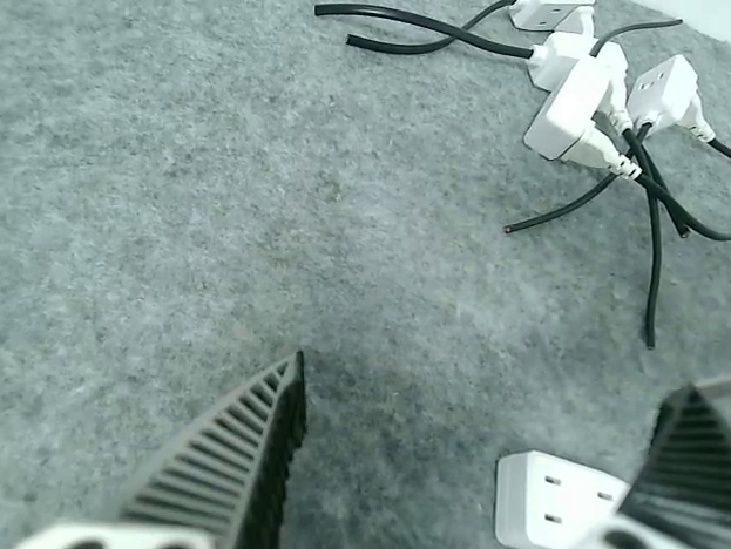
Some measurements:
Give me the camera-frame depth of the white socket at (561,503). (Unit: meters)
0.174 m
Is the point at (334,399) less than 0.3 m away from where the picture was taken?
yep
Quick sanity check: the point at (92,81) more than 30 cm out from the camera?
nope
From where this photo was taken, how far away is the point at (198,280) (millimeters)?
182 mm
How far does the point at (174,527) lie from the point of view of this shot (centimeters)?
7.6 cm
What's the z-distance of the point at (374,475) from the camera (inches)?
6.9 in
